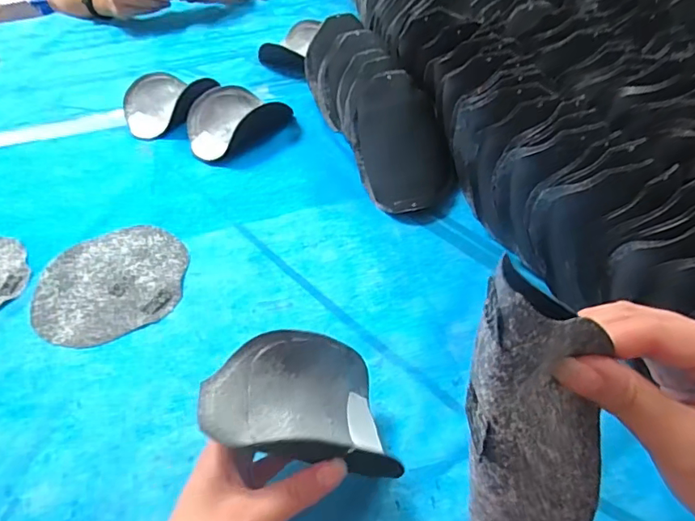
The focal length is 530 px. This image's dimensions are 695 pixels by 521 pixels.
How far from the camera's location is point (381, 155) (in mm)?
573

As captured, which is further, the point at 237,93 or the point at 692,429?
the point at 237,93

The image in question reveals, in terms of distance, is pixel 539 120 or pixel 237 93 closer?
pixel 539 120

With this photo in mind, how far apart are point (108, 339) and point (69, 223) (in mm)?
183

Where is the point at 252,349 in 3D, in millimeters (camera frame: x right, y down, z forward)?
(-62, 58, 351)

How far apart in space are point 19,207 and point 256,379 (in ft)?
1.46

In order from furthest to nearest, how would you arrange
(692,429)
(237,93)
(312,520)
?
1. (237,93)
2. (312,520)
3. (692,429)

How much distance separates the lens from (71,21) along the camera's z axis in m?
1.00

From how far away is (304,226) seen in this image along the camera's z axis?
560 mm

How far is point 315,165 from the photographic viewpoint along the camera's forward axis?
2.054 feet

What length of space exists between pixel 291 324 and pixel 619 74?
378 millimetres

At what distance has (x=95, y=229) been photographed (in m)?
0.59

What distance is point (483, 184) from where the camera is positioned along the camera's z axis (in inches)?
19.87

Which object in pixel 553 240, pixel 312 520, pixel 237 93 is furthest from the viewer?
pixel 237 93

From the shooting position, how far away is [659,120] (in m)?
0.42

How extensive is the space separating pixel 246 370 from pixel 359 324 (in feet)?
0.48

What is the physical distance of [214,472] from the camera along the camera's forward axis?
0.31m

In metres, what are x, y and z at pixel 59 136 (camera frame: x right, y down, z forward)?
(-0.383, -0.166, 0.724)

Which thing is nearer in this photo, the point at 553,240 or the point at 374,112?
the point at 553,240

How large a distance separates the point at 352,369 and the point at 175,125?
1.518ft

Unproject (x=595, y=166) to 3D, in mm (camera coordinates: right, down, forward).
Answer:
(188, -71, 391)

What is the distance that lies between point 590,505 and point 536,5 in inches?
21.54

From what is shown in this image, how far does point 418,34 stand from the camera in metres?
0.59
